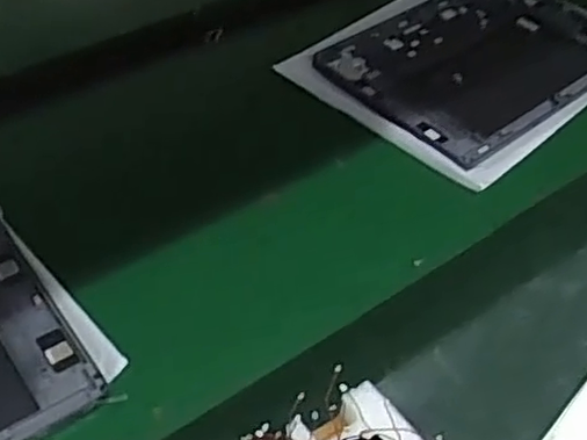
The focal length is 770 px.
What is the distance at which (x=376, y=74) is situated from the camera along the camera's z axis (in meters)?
0.628

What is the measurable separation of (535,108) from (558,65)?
67 mm

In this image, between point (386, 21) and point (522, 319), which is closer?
point (522, 319)

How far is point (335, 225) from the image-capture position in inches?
20.60

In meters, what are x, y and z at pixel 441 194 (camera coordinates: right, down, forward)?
(0.104, -0.018, 0.542)

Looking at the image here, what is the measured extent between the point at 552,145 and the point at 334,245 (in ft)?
0.629

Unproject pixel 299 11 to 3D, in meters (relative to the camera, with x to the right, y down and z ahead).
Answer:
(0.006, -0.191, 0.710)

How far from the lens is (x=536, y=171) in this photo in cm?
55.0

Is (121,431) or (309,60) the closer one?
(121,431)

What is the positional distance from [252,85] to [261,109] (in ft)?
0.090

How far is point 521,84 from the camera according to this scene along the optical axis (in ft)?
2.064

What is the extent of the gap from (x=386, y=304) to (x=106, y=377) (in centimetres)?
17.0

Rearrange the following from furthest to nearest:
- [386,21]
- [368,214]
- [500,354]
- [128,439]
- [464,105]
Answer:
1. [386,21]
2. [464,105]
3. [368,214]
4. [500,354]
5. [128,439]

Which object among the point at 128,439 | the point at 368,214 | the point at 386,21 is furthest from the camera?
the point at 386,21

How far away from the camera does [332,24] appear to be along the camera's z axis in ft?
2.237

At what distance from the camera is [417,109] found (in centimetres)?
60.4

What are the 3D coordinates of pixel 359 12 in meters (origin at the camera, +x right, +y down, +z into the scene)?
(0.060, -0.189, 0.705)

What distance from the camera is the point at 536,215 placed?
515 mm

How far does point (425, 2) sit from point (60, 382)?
0.471 meters

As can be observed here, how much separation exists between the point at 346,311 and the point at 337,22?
0.318 metres

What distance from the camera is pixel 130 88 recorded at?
58.5 cm

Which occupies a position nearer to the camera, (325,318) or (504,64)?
(325,318)

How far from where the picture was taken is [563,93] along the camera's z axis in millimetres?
620
